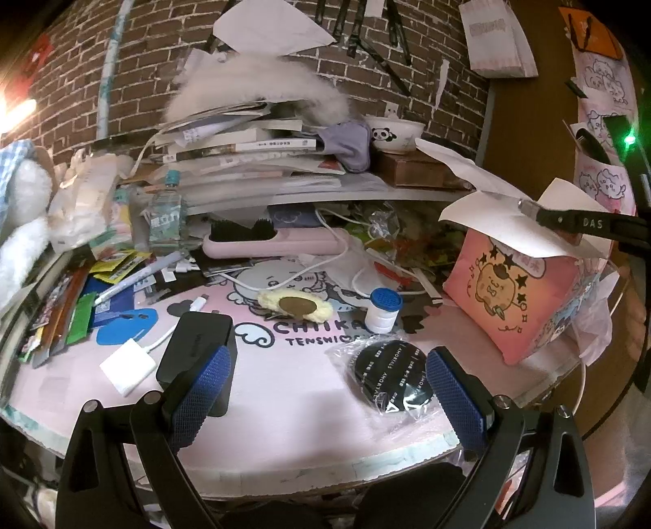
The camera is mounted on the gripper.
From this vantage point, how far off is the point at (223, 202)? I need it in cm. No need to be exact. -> ~30 cm
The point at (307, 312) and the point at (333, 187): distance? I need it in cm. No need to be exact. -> ~19 cm
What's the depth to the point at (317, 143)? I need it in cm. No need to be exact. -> ~34 cm
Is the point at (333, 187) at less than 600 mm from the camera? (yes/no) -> yes
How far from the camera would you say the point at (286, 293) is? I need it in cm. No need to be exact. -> ~22 cm
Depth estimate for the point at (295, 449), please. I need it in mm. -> ~133 mm
